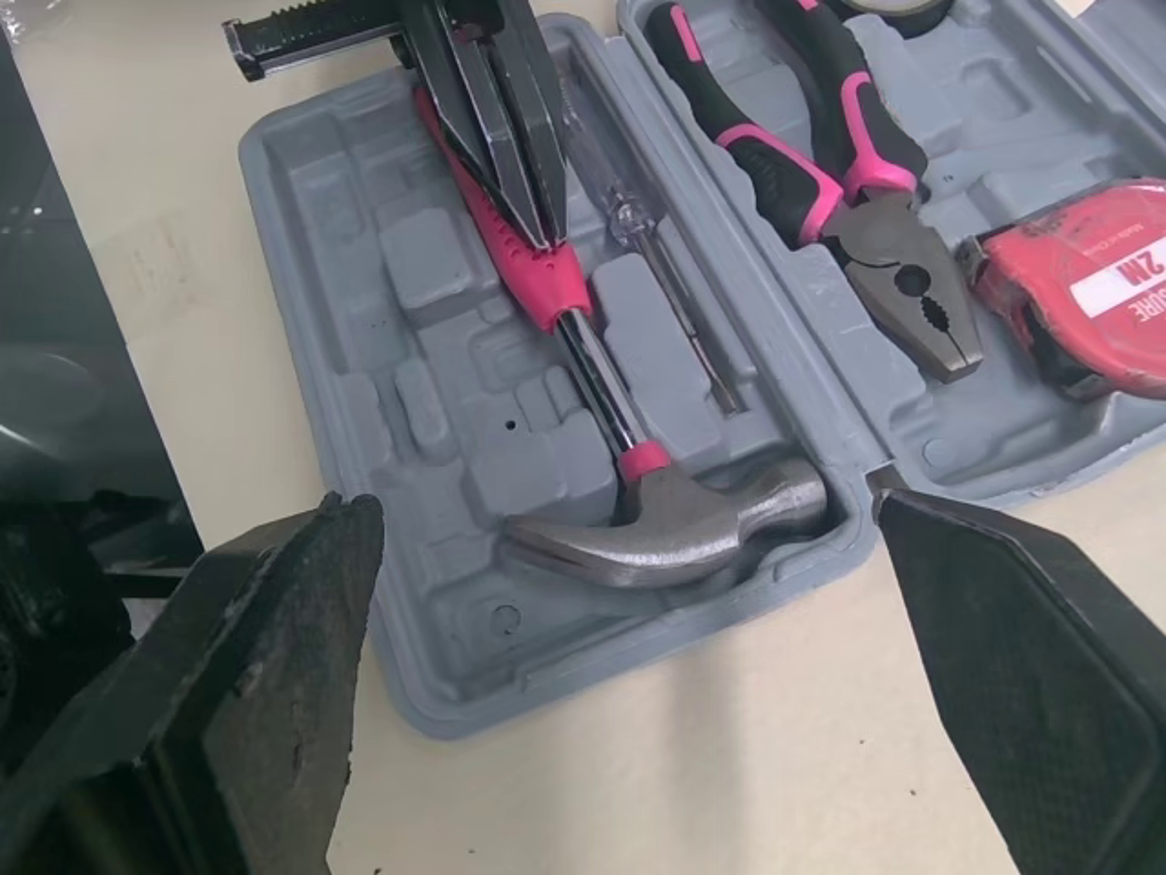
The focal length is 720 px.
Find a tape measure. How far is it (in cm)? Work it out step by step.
Pixel: (1075, 274)
Edges: (1063, 203), (1063, 391)
Size in pixels = 391 - 203 = 188 px
True size: about 5.1 cm
Distance = focal length * true size / size in pixels = 720 * 5.1 / 188 = 19.5 cm
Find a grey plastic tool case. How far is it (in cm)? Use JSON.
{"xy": [447, 414], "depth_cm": 19.4}
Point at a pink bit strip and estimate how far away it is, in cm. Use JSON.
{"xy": [828, 199], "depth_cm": 19.7}
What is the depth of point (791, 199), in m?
0.200
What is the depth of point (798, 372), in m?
0.180
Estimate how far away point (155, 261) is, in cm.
24.7
